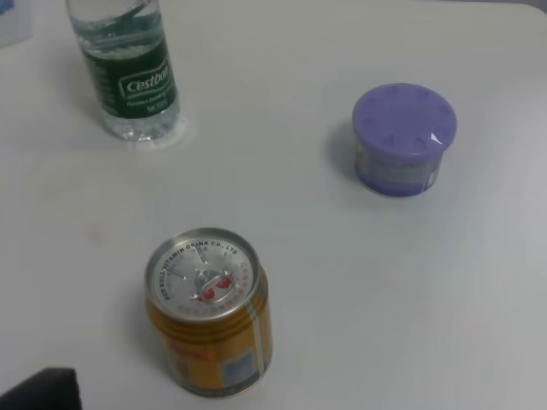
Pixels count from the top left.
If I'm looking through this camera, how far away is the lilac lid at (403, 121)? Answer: 18 in.
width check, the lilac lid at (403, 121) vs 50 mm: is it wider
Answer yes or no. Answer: Yes.
